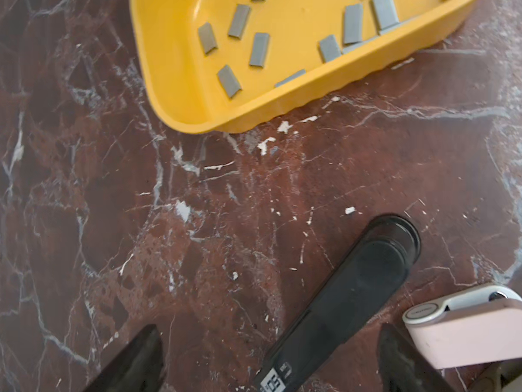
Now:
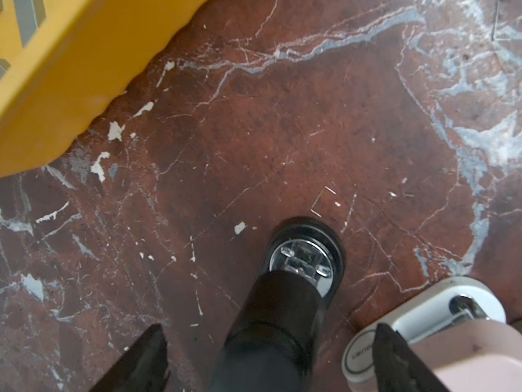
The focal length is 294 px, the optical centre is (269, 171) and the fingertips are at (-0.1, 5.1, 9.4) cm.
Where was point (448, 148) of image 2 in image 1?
[509, 197]
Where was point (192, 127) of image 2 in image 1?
[337, 138]
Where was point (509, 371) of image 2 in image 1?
out of view
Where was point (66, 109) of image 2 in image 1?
[279, 104]
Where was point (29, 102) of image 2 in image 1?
[280, 95]
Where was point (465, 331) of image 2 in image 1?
[499, 302]
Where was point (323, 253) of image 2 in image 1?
[410, 236]
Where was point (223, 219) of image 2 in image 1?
[339, 201]
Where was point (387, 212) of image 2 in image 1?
[458, 227]
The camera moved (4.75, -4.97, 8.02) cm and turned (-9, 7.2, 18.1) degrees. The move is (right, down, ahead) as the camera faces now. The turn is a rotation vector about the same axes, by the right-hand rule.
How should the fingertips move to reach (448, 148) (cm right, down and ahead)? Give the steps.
Match in image 1: (509, 197)
Lens distortion: small
Without the rotation = (509, 197) rotated by (9, -7.2, -18.1) degrees = (446, 86)
Shift in y = 86 - 148 = -62 px
Pixels from centre = 86 - 171 = -85 px
Depth = (focal length * move down - pixels from centre * move ahead) / shift = (294 * (-4.97) - (-85) * 8.02) / (-62) = (-1461.18 - (-681.7)) / (-62) = -779.48 / (-62) = 12.6 cm
Right of the camera = (x - centre x) * depth / focal length = (448 - 269) * 12.6 / 294 = 7.7 cm
Down from the camera = (y - centre y) * depth / focal length = (148 - 171) * 12.6 / 294 = -1.0 cm
Offset = (right, down, depth) - fingertips = (7.7, -1.0, 12.6) - (-0.1, 5.1, 9.4) = (7.8, -6.1, 3.2) cm
Between the fingers? no
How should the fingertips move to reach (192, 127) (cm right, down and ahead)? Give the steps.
Match in image 1: (337, 138)
Lens distortion: small
Without the rotation = (337, 138) rotated by (9, -7.2, -18.1) degrees = (280, 77)
Shift in x = 280 - 192 = 88 px
Pixels from centre = 280 - 269 = 11 px
Depth = (focal length * move right - pixels from centre * move ahead) / shift = (294 * 4.75 - 11 * 8.02) / 88 = (1396.5 - 88.22) / 88 = 1308.28 / 88 = 14.9 cm
Right of the camera = (x - centre x) * depth / focal length = (192 - 269) * 14.9 / 294 = -3.9 cm
Down from the camera = (y - centre y) * depth / focal length = (127 - 171) * 14.9 / 294 = -2.2 cm
Offset = (right, down, depth) - fingertips = (-3.9, -2.2, 14.9) - (-0.1, 5.1, 9.4) = (-3.8, -7.3, 5.5) cm
Between the fingers? no
